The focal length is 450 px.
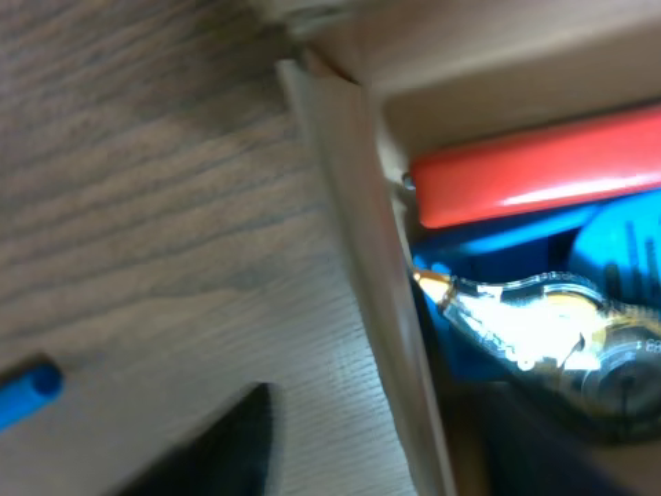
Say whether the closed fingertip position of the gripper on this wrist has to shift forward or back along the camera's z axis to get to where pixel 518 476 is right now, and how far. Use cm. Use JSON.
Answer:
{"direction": "back", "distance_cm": 3.0}

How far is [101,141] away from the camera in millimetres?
166

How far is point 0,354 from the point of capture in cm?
19.8

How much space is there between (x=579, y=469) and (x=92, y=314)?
0.182 m

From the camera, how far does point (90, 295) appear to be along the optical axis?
7.30 inches

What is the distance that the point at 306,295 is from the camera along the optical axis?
17.6 centimetres

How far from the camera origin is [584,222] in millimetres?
129

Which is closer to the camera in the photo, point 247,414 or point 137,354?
point 247,414

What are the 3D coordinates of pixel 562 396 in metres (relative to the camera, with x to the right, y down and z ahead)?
(0.074, 0.047, 0.135)

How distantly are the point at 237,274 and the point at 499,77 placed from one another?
11.8 cm

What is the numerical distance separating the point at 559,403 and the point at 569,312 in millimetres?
31

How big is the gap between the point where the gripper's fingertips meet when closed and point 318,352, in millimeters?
90

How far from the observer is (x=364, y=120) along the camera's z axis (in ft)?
0.497

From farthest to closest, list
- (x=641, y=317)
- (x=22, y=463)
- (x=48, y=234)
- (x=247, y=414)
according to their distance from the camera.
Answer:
(x=22, y=463) > (x=48, y=234) > (x=641, y=317) > (x=247, y=414)

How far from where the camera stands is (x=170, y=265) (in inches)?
7.00

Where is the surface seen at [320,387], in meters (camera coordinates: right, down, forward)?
(-0.004, 0.059, 0.189)

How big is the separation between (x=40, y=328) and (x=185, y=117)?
0.353ft

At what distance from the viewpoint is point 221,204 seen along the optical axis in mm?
168

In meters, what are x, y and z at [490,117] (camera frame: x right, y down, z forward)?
(0.055, -0.044, 0.148)

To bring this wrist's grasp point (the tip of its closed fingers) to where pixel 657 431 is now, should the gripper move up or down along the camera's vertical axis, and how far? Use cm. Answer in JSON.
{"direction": "down", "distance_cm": 2.4}

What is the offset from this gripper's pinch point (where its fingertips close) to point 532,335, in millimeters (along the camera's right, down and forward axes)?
(54, -7, 38)

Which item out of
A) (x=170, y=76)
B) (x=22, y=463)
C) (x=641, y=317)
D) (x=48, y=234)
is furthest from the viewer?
(x=22, y=463)

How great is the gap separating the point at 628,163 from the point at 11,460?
273 mm

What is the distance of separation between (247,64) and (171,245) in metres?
0.072

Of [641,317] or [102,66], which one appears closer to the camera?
[641,317]

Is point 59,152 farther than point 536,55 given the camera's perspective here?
Yes

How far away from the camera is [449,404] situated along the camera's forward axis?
0.584ft
